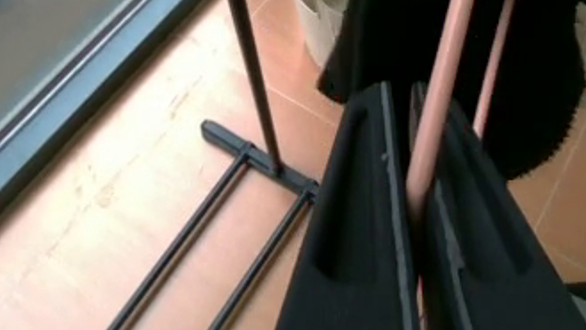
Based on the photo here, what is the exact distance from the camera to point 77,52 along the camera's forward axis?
4.417ft

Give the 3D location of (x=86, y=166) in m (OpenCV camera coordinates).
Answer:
(-0.437, 0.001, 1.303)

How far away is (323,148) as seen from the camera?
128.3 centimetres

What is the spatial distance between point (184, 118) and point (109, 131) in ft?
0.54

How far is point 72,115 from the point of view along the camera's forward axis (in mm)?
1299

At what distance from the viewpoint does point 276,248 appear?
120.1 centimetres

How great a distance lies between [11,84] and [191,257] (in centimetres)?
51.8

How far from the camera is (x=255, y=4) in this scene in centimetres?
146.1

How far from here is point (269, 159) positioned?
1.25 metres

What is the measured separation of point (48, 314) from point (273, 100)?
0.62 meters

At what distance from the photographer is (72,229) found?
1.25 meters

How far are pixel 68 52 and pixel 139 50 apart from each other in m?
0.15

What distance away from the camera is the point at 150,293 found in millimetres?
1185

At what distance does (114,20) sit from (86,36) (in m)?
0.08

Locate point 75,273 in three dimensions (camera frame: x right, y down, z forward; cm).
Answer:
(-42.2, 21.2, 120.9)

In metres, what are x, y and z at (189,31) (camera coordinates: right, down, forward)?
(-0.246, -0.329, 1.439)

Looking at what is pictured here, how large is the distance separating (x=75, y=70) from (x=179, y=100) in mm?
235

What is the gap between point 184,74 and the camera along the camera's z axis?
1.39 meters
